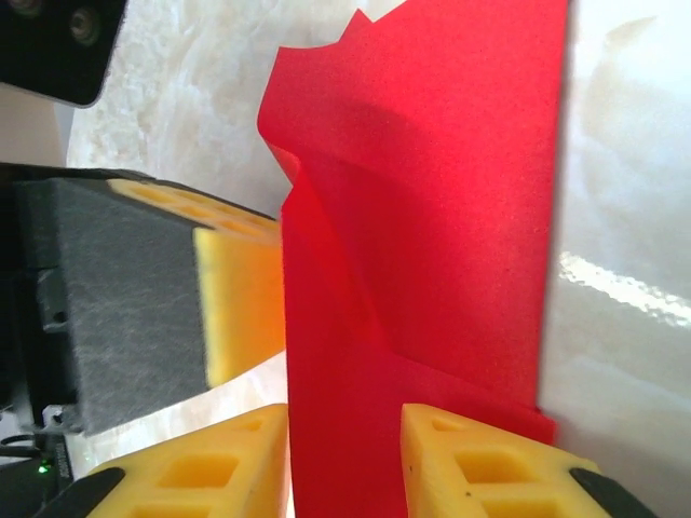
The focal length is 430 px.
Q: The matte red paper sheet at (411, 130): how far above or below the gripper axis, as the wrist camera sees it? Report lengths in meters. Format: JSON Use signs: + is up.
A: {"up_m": 0.056}
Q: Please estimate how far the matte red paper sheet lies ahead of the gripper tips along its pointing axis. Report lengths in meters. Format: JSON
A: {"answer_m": 0.046}
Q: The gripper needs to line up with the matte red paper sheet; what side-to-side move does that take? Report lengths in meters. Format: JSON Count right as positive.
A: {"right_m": 0.017}
